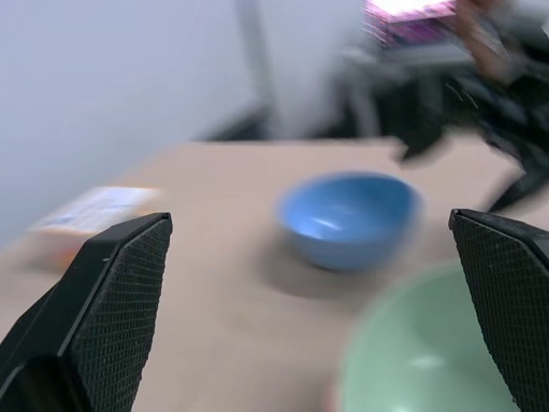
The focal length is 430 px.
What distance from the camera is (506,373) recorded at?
0.266 ft

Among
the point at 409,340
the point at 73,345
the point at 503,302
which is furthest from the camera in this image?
the point at 409,340

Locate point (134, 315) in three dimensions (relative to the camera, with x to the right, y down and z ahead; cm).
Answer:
(-2.5, 2.0, 7.7)

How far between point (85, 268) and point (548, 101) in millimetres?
305

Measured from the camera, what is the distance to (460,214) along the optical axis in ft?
0.33

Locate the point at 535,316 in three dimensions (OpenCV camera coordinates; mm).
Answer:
(44, 18, 71)

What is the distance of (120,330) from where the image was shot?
0.231 feet

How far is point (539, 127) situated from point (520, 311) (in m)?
0.26

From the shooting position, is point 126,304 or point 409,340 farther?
point 409,340

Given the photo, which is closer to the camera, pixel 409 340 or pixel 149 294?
pixel 149 294

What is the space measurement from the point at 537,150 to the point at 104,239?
30.2cm

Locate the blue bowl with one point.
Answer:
[346, 217]

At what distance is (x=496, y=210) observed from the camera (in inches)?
11.64

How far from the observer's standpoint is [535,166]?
0.29 m

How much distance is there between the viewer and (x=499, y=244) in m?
0.08

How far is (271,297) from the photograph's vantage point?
1.275ft

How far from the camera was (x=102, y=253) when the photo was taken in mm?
73
